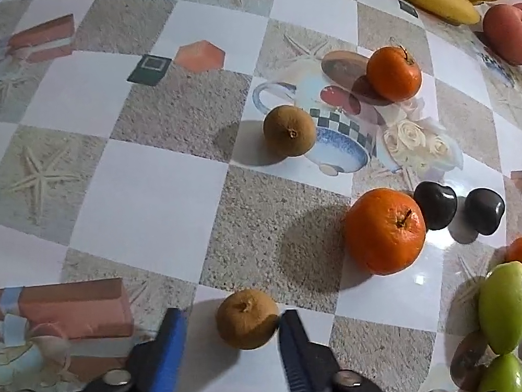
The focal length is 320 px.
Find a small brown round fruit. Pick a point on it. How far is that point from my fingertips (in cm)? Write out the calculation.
Where the fingertips would meet: at (227, 316), depth ≈ 13.1 cm
Small brown round fruit: at (288, 127), depth ≈ 14.3 cm
Ahead = object depth - fingertip depth = 14.3 - 13.1 = 1.2 cm
Right of the fingertips ≈ 2.9 cm
Down from the fingertips ≈ -8.4 cm
Straight-line distance = √(ahead² + right² + down²) = √(1.2² + 2.9² + (-8.4)²) = 9.0 cm
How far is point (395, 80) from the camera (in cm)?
15.8
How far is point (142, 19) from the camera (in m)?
0.181
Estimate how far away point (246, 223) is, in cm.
15.3
